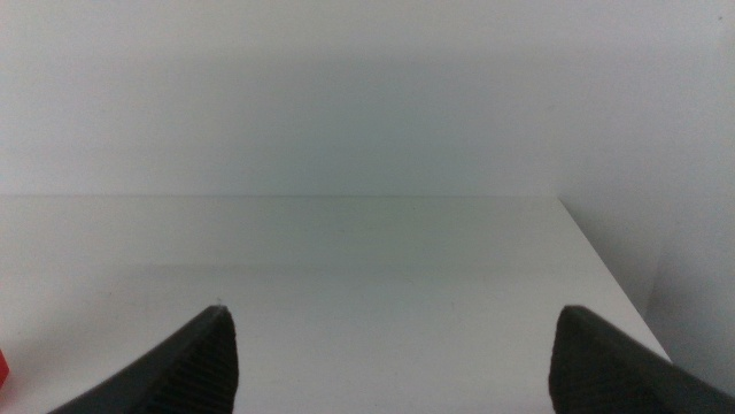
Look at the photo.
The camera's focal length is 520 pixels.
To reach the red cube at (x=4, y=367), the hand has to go left.
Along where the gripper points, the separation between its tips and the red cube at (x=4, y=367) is 207 millimeters.
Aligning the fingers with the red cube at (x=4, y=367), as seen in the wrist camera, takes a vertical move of 166 millimeters down.
